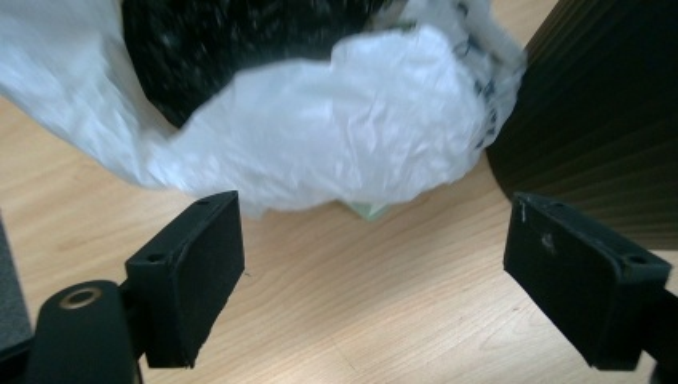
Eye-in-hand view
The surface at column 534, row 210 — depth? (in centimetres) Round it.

9 centimetres.

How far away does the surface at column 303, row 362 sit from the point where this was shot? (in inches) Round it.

11 inches.

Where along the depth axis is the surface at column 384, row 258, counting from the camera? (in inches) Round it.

12 inches.

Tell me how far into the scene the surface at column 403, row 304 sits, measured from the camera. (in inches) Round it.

11 inches.

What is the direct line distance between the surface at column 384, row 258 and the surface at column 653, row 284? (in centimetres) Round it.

24 centimetres.

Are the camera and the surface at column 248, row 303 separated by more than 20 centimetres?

Yes.

